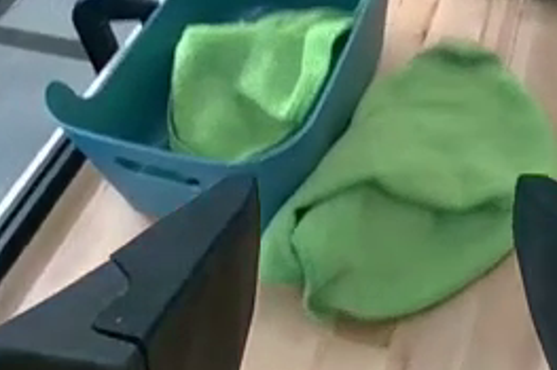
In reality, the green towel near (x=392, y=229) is 133 mm wide.
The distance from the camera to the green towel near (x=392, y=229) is 439 mm.
